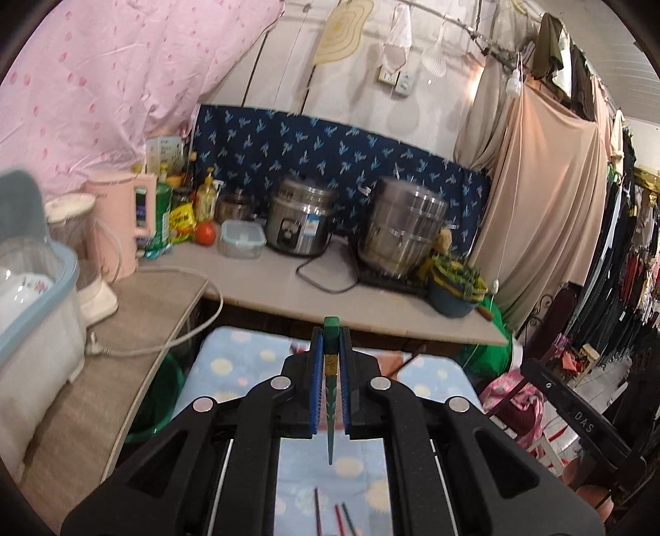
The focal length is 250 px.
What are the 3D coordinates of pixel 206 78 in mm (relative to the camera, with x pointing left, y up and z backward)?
(506, 763, -720)

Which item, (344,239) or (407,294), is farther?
(344,239)

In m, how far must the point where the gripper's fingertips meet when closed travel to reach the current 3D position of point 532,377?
0.18

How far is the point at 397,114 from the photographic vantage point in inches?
40.94

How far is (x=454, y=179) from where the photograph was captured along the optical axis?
3.517ft

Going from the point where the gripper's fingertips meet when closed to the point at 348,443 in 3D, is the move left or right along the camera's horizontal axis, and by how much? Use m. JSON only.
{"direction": "right", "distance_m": 0.032}

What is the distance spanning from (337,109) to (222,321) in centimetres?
101.8

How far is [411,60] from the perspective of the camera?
0.90m

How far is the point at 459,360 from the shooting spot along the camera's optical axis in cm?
99.0

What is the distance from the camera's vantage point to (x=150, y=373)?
1.005 feet

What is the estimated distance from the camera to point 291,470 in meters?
0.30

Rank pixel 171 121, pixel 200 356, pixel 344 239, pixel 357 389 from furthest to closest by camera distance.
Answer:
pixel 344 239
pixel 171 121
pixel 200 356
pixel 357 389

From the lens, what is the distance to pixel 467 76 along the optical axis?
932 mm

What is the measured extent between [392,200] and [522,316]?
3.611ft

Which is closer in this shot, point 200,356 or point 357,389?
point 357,389

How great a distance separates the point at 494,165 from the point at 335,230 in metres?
0.90

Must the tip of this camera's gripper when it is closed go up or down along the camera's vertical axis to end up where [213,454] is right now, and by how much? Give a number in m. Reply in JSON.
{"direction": "down", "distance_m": 0.017}

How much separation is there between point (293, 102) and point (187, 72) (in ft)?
1.72

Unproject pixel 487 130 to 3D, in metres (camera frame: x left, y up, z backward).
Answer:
(-0.777, 0.681, -0.944)

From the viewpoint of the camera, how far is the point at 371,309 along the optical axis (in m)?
0.75

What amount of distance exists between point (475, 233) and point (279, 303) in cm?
99.4

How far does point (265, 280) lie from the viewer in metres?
0.72

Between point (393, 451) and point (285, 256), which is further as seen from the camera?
point (285, 256)

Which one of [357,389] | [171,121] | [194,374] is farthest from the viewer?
[171,121]

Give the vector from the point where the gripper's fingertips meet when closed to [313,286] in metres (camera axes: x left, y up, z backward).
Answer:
(0.054, -0.024, -0.641)

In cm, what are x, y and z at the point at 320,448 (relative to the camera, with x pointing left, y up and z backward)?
(1.8, -30.9, -35.2)

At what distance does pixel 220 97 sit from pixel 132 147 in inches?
22.77
